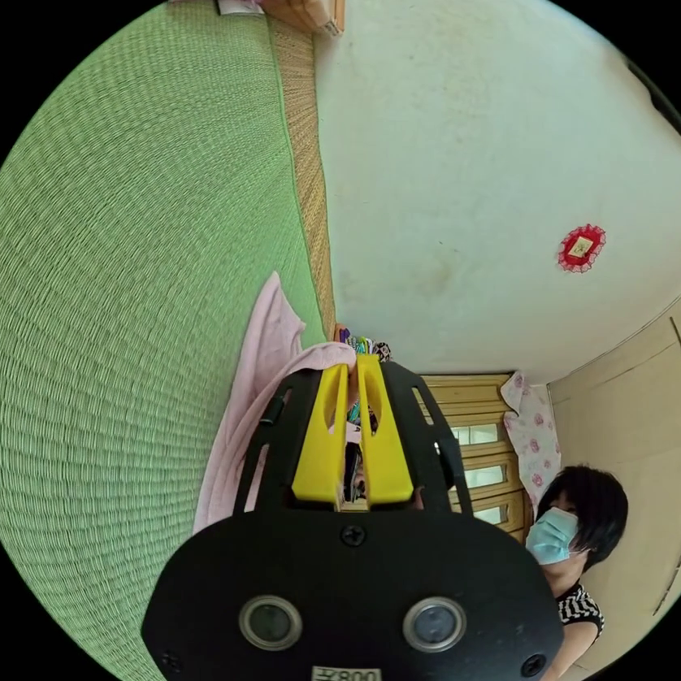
> Tell me the distance between the camera and pixel (513, 450).
A. 2.9 ft
B. 4.7 ft
B
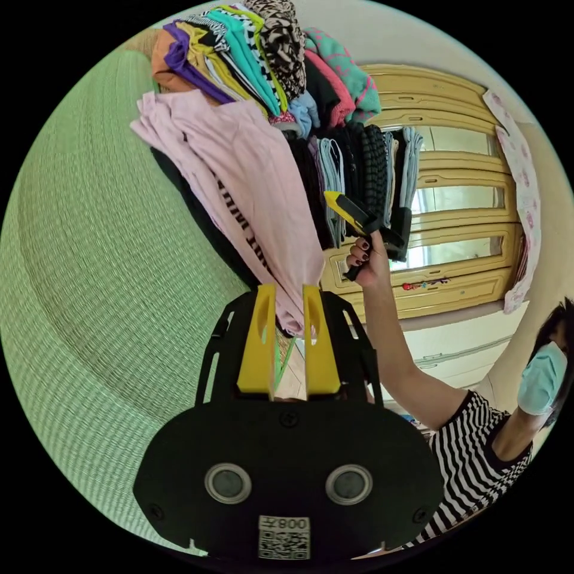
> Tell me the distance between the camera and pixel (144, 341).
A. 0.5 ft
B. 0.3 ft
B
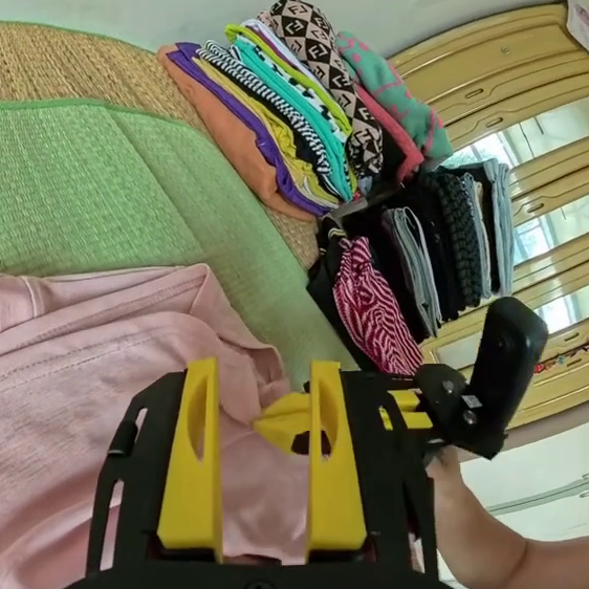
> Tell me the distance between the camera and pixel (135, 297).
A. 0.6 ft
B. 0.3 ft
A
